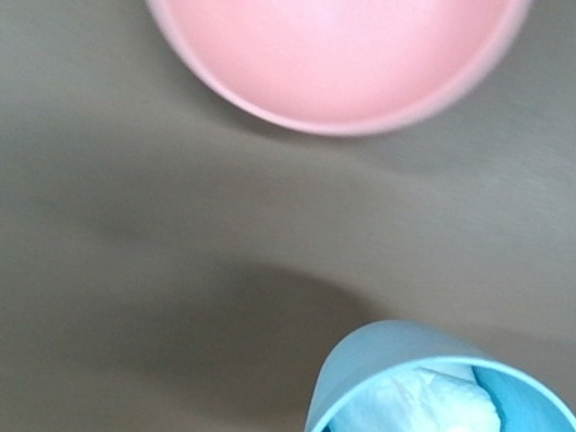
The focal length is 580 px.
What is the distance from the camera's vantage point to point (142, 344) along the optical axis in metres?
0.27

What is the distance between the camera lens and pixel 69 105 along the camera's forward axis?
0.26 metres

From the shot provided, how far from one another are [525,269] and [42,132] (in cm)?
21.8

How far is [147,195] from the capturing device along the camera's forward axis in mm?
259

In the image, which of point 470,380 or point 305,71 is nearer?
point 470,380

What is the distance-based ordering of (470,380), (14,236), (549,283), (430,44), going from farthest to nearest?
1. (14,236)
2. (549,283)
3. (430,44)
4. (470,380)

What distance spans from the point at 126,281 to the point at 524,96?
0.625ft

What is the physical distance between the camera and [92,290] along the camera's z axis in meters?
0.27

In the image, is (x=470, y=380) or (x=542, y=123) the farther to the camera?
(x=542, y=123)

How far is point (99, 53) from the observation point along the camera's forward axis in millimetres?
255

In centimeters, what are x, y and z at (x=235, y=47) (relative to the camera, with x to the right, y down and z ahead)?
(-2.0, -6.5, 23.2)

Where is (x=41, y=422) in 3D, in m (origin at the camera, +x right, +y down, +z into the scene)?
(-0.115, 0.097, 0.274)

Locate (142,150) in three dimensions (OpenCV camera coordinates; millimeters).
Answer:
(-62, -28, 257)

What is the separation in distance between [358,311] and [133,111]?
0.13m

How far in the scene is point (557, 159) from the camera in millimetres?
240

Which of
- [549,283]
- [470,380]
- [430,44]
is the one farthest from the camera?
[549,283]

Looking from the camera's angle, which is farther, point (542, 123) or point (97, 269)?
point (97, 269)

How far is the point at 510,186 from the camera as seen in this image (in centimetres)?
24.3

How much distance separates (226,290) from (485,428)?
12.5cm

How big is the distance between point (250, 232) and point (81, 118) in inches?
3.40

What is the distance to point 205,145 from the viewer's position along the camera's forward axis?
0.25 m

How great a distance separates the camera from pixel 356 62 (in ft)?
0.77

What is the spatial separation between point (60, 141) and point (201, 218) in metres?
0.07
